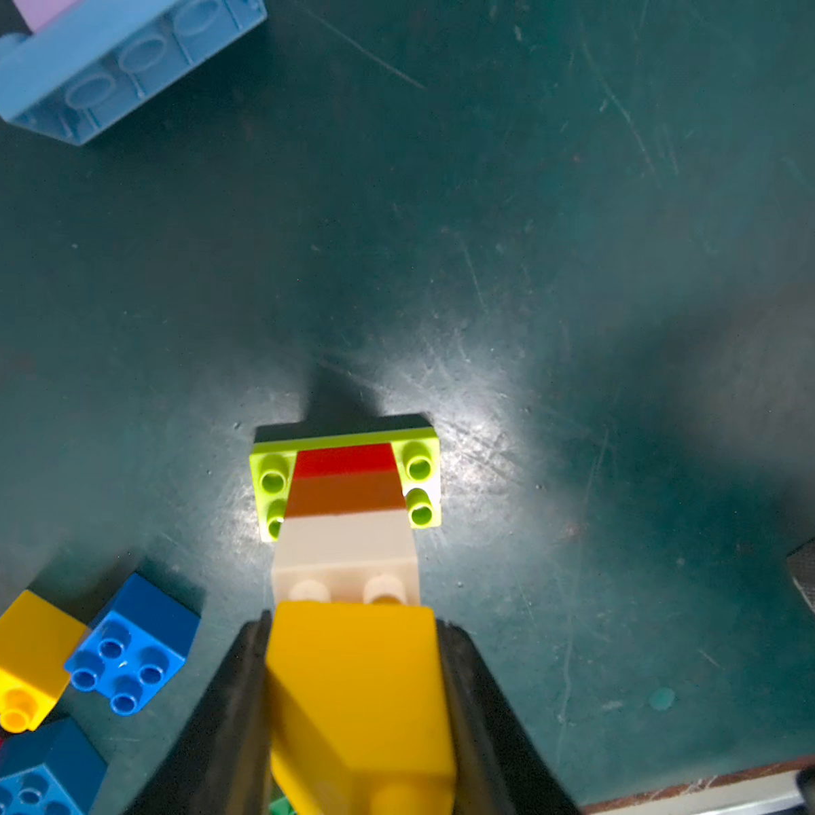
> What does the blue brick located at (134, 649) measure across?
The width across the blue brick located at (134, 649) works out to 3.3 cm.
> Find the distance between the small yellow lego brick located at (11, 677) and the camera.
The camera sees the small yellow lego brick located at (11, 677) at a depth of 15.0 cm.
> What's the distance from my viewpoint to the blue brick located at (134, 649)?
Measured from the camera, the blue brick located at (134, 649) is 15.9 cm away.
